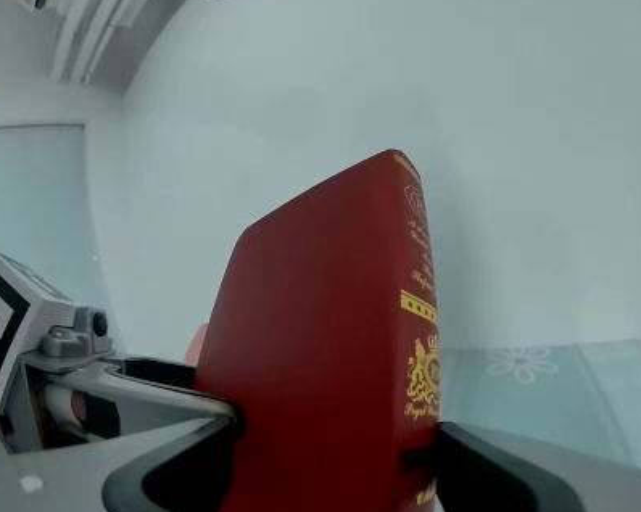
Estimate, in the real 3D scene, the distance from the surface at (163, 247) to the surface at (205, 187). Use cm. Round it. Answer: It's about 51 centimetres.
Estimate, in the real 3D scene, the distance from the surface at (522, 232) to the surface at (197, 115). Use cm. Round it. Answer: It's about 122 centimetres.
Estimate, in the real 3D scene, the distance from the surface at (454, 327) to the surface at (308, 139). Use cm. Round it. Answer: It's about 63 centimetres.
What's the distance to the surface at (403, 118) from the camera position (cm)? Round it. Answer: Depth: 53 centimetres.
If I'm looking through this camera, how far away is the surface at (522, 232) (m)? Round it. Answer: The depth is 0.42 metres.
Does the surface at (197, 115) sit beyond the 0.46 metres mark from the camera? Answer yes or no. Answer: Yes
